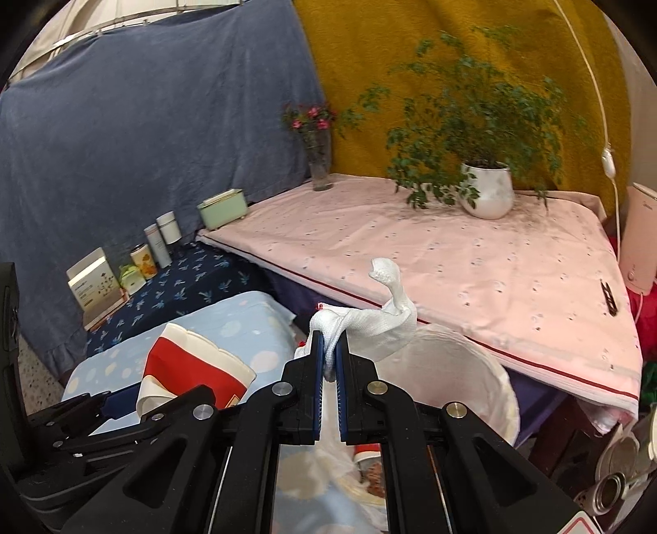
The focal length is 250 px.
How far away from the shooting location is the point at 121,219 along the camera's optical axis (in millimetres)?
760

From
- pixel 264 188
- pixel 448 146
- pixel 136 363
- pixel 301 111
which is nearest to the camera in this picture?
pixel 136 363

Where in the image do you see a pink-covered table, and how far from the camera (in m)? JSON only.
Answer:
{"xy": [452, 263], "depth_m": 0.436}

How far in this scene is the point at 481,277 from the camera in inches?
15.07

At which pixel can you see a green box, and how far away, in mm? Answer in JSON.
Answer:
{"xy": [224, 214], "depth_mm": 924}

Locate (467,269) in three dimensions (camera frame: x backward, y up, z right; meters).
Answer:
(-0.413, 0.012, 0.247)

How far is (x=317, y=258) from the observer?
0.527 m

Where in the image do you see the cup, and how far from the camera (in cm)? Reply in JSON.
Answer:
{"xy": [193, 370], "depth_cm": 16.5}

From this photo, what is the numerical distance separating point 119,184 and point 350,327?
1089 mm

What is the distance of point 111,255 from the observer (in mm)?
771

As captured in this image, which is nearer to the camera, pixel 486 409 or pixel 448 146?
pixel 486 409

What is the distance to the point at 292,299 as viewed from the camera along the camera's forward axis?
0.920m

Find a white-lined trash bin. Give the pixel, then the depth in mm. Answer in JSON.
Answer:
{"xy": [464, 370], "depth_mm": 313}

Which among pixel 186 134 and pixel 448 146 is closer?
pixel 448 146

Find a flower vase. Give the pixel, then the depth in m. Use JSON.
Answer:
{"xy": [318, 164], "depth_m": 1.083}

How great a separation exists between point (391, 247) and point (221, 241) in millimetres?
584

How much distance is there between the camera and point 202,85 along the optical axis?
76.7cm

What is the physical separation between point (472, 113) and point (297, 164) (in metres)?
0.964

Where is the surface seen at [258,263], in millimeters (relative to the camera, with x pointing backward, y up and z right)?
(-645, 34, -186)

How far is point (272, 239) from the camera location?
676 millimetres

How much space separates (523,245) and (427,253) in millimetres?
228

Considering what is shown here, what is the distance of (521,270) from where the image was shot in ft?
1.213

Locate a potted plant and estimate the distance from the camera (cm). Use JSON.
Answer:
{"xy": [485, 193], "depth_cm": 51.5}
